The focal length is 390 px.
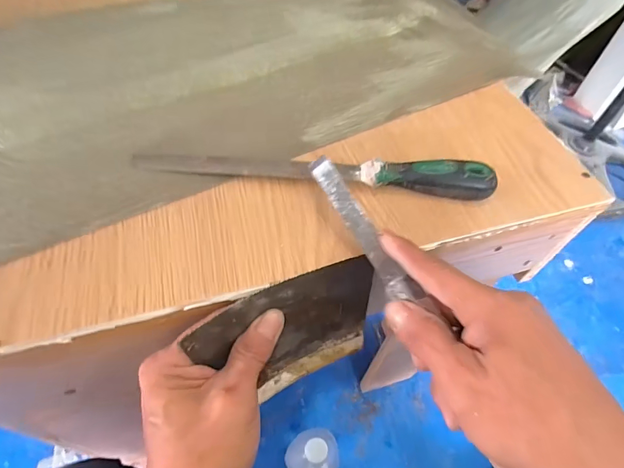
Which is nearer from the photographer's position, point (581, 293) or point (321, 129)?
point (321, 129)

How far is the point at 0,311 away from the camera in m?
0.259

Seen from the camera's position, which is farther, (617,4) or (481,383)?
(617,4)

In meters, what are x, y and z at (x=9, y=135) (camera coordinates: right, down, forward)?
(-0.253, -0.083, 0.345)

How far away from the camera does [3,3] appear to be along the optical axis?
48.4 centimetres

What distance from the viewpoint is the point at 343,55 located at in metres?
0.450

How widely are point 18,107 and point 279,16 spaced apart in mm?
305

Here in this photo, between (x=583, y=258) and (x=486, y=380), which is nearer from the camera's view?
(x=486, y=380)

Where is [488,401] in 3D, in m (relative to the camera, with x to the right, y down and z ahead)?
(0.089, 0.084, 0.191)

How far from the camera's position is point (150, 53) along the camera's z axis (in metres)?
0.439

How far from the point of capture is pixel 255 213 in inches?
12.43

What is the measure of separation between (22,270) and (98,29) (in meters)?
0.320

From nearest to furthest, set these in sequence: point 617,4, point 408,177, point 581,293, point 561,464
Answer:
point 561,464, point 408,177, point 581,293, point 617,4

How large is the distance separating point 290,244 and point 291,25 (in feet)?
1.073

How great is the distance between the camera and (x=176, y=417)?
0.761 ft

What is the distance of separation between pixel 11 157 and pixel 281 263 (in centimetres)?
24.0

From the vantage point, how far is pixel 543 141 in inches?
15.29

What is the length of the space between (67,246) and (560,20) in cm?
150.8

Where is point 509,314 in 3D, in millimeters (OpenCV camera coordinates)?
(104, 42, 200)

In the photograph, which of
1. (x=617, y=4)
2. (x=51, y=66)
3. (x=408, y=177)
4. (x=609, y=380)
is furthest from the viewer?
(x=617, y=4)

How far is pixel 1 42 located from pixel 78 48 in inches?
3.09

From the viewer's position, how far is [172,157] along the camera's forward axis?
337mm

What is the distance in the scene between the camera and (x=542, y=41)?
1.246m
